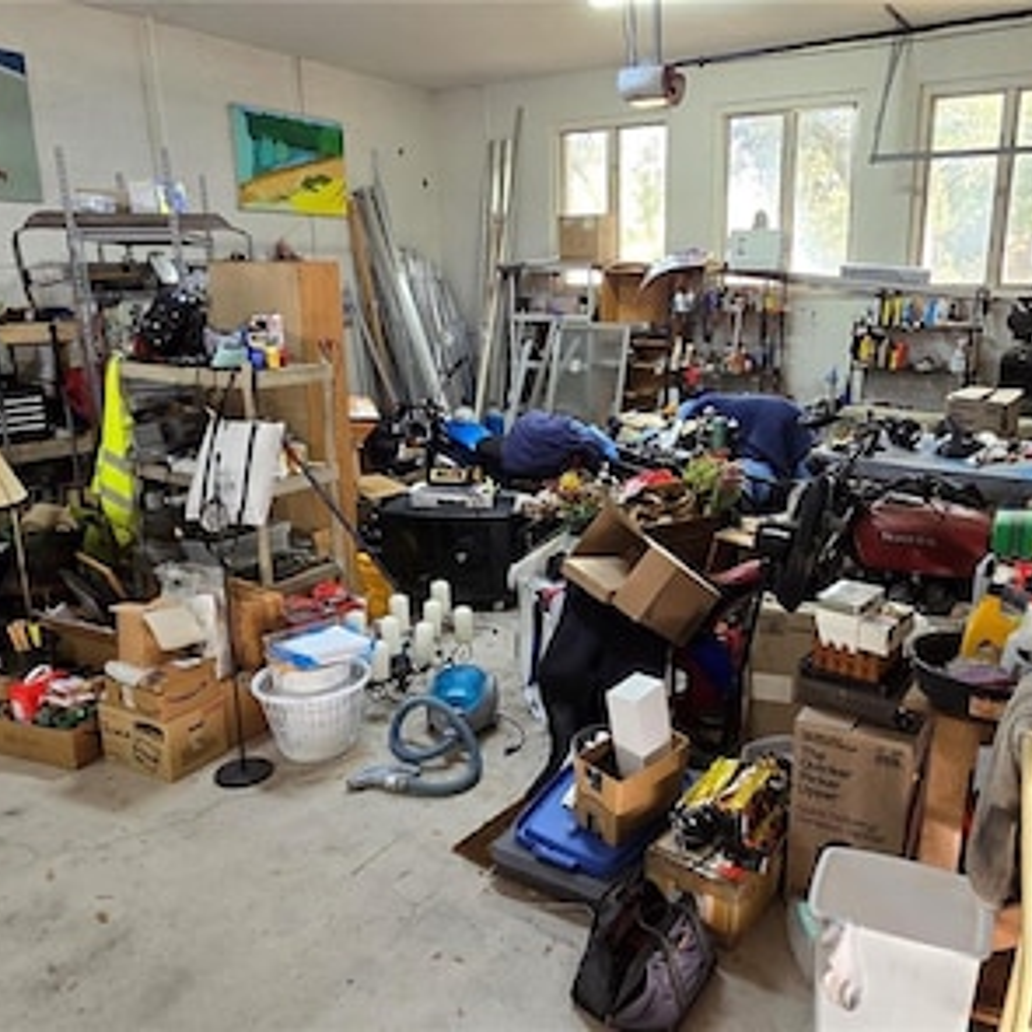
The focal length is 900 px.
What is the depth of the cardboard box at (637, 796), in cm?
224.2
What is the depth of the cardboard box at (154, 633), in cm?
277.3
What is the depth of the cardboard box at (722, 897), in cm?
206.2
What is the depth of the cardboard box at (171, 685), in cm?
275.0
